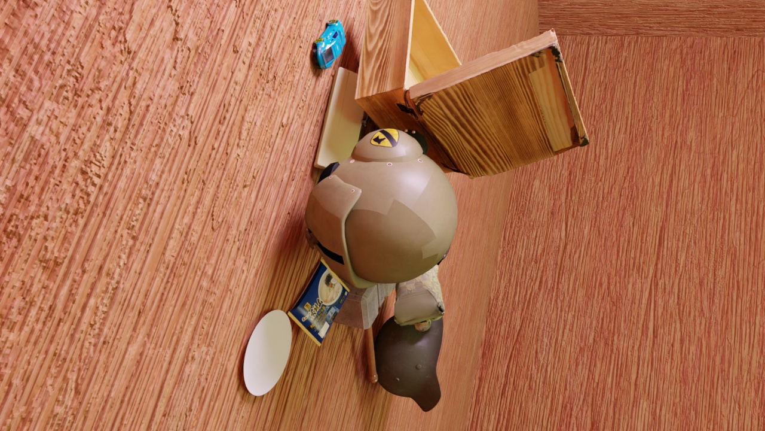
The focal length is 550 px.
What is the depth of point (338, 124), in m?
0.950
